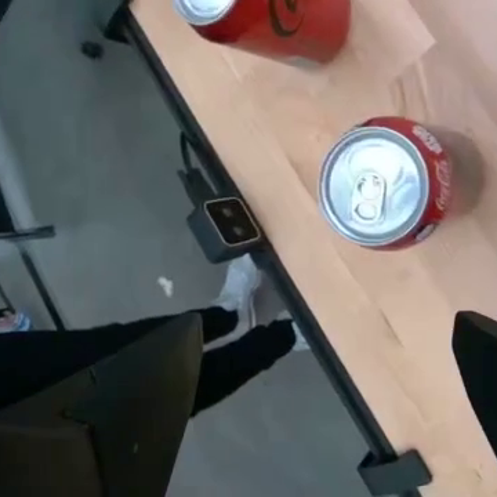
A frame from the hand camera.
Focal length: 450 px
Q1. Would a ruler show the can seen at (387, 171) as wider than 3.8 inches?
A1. no

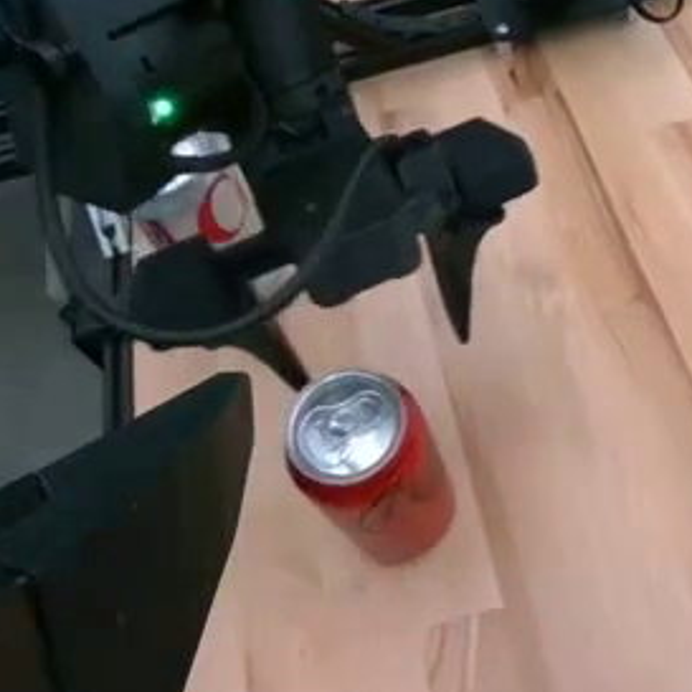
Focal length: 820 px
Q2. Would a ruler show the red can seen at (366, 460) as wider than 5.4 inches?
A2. no

